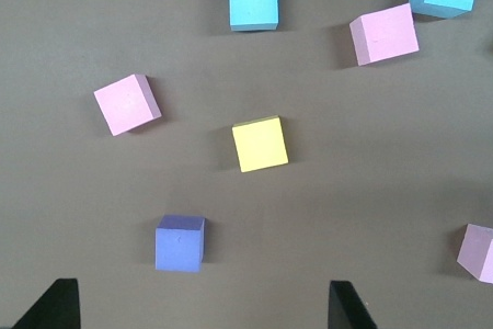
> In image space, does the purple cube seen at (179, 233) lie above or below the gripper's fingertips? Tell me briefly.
The purple cube seen at (179, 233) appears above the gripper's fingertips in the shot.
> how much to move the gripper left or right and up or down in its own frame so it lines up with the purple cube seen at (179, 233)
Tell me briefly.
Move 59 mm to the left and 93 mm down.
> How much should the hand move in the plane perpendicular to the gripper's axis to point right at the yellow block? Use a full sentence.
48 mm to the right and 34 mm up should do it.
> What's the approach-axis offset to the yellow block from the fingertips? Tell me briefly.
That'd be 389 mm.
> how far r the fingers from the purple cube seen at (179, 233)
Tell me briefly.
415 mm, roughly.
